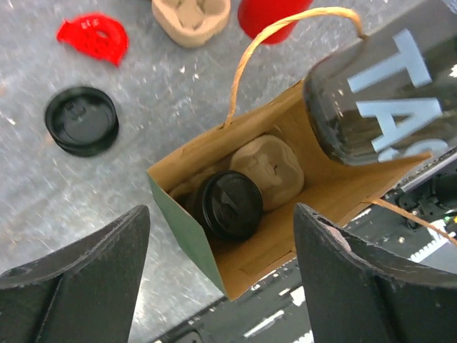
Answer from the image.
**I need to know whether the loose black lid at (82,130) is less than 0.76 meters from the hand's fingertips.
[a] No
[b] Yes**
b

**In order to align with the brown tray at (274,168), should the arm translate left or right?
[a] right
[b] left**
a

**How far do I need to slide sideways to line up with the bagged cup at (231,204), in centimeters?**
1.2 centimeters to the right

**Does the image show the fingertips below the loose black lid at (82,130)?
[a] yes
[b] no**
a

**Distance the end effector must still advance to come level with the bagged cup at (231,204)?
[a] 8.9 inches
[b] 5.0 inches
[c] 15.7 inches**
b

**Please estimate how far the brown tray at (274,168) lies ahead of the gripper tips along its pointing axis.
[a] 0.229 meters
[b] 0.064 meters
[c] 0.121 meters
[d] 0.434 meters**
a

